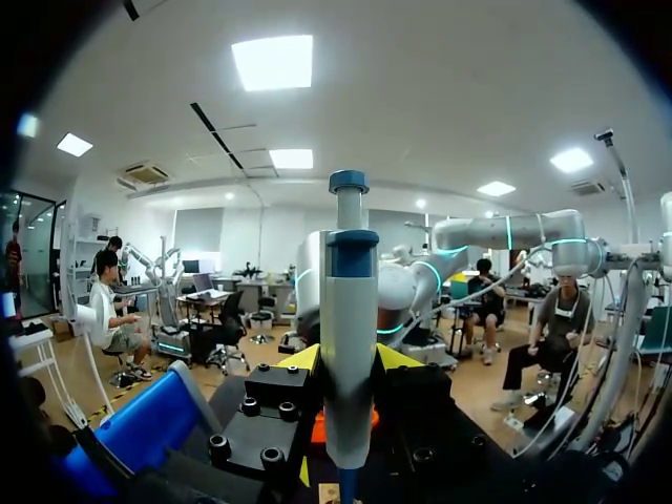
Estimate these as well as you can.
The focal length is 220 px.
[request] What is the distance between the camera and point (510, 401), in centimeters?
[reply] Roughly 117.9 centimeters from the viewpoint.
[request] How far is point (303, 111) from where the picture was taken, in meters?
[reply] Close to 1.843 meters.
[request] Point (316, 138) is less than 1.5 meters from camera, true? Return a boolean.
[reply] False
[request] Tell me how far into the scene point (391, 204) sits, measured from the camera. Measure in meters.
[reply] I'd estimate 5.020 meters.
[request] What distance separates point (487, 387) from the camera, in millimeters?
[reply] Estimated at 1590 millimeters.
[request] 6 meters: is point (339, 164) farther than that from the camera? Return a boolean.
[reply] False
